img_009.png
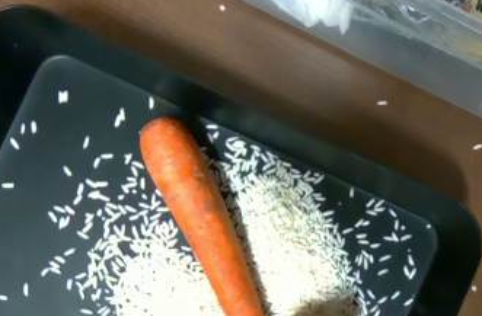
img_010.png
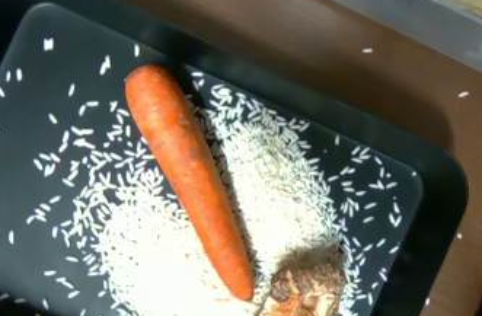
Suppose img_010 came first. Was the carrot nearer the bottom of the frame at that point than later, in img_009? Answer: No
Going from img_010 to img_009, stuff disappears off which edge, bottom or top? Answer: Bottom
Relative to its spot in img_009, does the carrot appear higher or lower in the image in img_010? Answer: Higher
